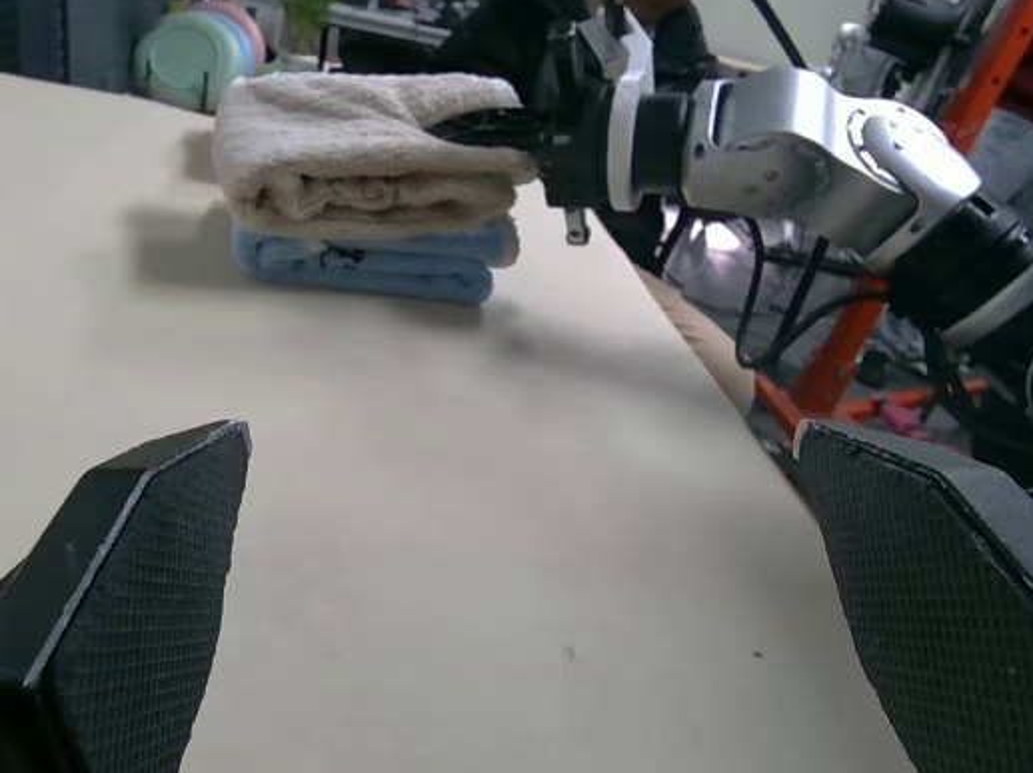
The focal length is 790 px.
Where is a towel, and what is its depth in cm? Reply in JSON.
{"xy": [324, 156], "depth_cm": 37.4}
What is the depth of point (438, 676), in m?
0.198
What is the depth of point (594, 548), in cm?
25.9
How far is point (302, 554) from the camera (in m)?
0.225
